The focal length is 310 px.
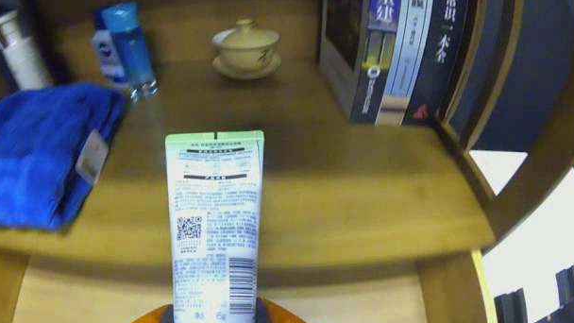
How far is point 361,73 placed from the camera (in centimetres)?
29.8

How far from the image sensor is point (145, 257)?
20.7 cm

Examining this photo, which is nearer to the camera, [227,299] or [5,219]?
[227,299]

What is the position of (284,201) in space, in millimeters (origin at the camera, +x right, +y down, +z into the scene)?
(-1, 38, 258)

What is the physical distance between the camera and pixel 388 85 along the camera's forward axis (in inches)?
12.13

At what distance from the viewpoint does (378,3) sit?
237 mm

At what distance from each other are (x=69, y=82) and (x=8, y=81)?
158 millimetres

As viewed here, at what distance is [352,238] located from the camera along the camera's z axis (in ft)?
0.771

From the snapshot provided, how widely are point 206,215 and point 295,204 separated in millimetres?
146

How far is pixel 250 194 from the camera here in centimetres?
12.0

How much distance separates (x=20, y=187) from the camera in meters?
0.183

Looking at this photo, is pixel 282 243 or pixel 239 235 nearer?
pixel 239 235

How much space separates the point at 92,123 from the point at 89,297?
0.713ft

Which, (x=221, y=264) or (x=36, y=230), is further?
(x=36, y=230)

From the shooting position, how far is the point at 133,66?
0.333 meters

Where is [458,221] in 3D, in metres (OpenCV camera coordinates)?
(0.163, 0.058, 0.252)

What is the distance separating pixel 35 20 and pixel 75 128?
1.005ft
